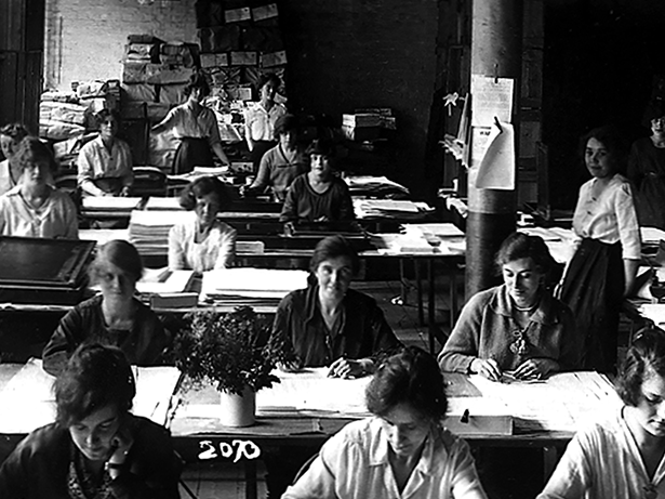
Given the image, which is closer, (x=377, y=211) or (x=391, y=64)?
(x=377, y=211)

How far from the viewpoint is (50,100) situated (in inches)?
564

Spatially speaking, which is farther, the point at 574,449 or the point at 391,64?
the point at 391,64

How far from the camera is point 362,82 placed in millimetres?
15512

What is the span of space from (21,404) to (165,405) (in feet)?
1.55

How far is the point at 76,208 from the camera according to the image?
7926mm

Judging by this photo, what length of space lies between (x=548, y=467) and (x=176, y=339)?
140 cm

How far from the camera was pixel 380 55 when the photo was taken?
50.8ft

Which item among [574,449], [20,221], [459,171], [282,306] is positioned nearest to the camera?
[574,449]

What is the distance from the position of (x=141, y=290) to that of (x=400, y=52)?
9.78 meters

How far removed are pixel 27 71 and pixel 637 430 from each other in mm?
10085

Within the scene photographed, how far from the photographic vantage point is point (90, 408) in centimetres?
312

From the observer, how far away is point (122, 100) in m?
14.7

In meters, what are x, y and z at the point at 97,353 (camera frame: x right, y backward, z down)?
(-0.58, -3.17, 0.26)

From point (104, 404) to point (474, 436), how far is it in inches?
55.1

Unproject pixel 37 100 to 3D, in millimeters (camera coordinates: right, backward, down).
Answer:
(-3012, -13075, -1523)

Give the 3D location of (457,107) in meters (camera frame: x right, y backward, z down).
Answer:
(1.36, -14.10, -1.53)

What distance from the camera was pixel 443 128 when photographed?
48.9ft

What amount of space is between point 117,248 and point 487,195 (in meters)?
3.12

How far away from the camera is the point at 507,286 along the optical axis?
5.02 m

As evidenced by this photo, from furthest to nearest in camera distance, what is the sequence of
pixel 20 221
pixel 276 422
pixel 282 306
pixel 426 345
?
pixel 426 345 > pixel 20 221 > pixel 282 306 > pixel 276 422

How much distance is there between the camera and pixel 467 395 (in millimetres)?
4479

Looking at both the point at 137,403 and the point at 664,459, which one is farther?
the point at 137,403
